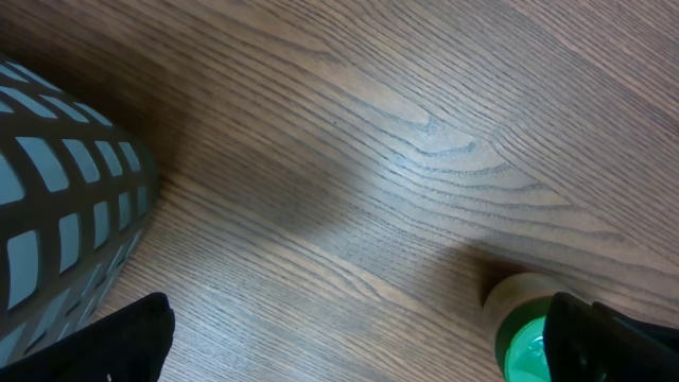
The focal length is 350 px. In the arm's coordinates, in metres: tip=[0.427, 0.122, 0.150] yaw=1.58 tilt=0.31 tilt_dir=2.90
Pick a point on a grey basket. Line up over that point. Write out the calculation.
Grey basket: pixel (79, 171)
Spot straight below the gripper: (322, 204)
Offset right in the picture ~ -0.097 m
Offset up in the picture ~ 0.034 m
Picture right, in the arm's axes = (cos(yaw), sin(yaw)) = (cos(1.58), sin(1.58)) = (-0.009, 1.000)
Picture up, in the arm's axes = (-sin(yaw), cos(yaw)) = (-1.000, -0.009)
Move = offset right * picture right + offset up * picture up = -0.097 * (-0.009, 1.000) + 0.034 * (-1.000, -0.009) = (-0.033, -0.097) m
Target = tip + move = (0.427, 0.122) + (-0.033, -0.097) = (0.394, 0.025) m
Length of the move = sqrt((-0.033)**2 + (-0.097)**2) = 0.102 m
Already lined up (within 0.02 m)? 0.102 >= 0.02, so no
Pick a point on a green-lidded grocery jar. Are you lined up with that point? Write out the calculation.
Green-lidded grocery jar: pixel (524, 285)
Spot straight below the gripper: (322, 204)
Offset right in the picture ~ 0.147 m
Offset up in the picture ~ -0.059 m
Picture right, in the arm's axes = (cos(yaw), sin(yaw)) = (cos(1.58), sin(1.58)) = (-0.009, 1.000)
Picture up, in the arm's axes = (-sin(yaw), cos(yaw)) = (-1.000, -0.009)
Move = offset right * picture right + offset up * picture up = 0.147 * (-0.009, 1.000) + (-0.059) * (-1.000, -0.009) = (0.058, 0.148) m
Target = tip + move = (0.427, 0.122) + (0.058, 0.148) = (0.485, 0.270) m
Length of the move = sqrt(0.058**2 + 0.148**2) = 0.159 m
Lined up (within 0.02 m)? 0.159 >= 0.02, so no
